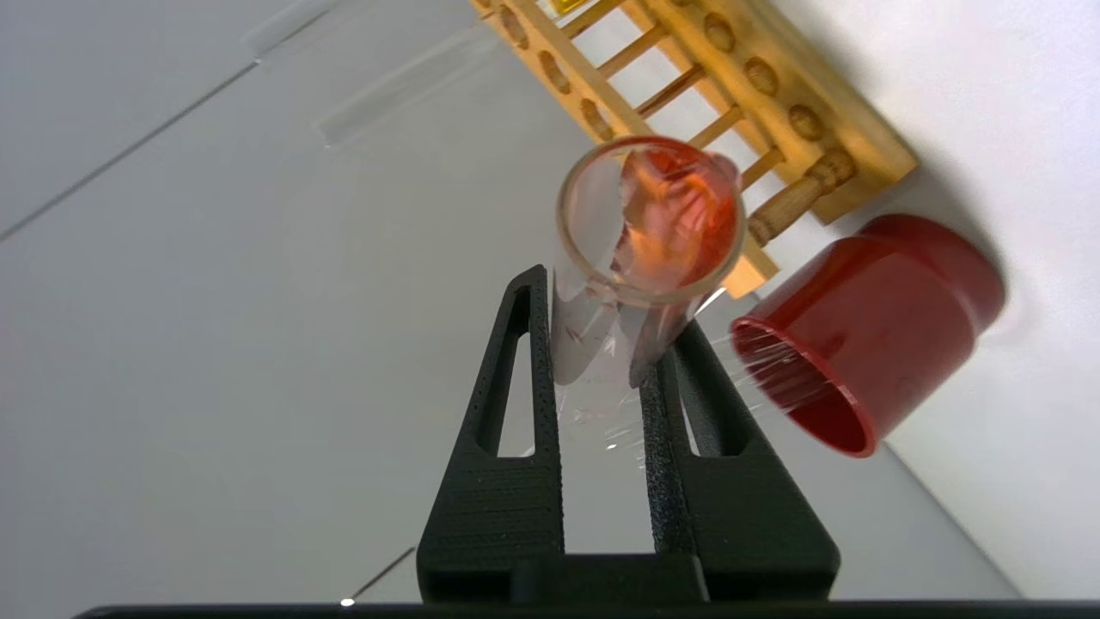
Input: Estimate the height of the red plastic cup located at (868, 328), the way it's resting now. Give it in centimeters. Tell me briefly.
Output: It stands 9.2 cm high.
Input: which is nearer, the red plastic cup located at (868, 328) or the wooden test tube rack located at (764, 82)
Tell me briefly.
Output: Looks like the red plastic cup.
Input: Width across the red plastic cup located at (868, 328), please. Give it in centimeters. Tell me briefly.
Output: I'd estimate 7.4 cm.
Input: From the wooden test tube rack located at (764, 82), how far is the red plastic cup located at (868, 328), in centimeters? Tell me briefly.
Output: About 12.3 cm.
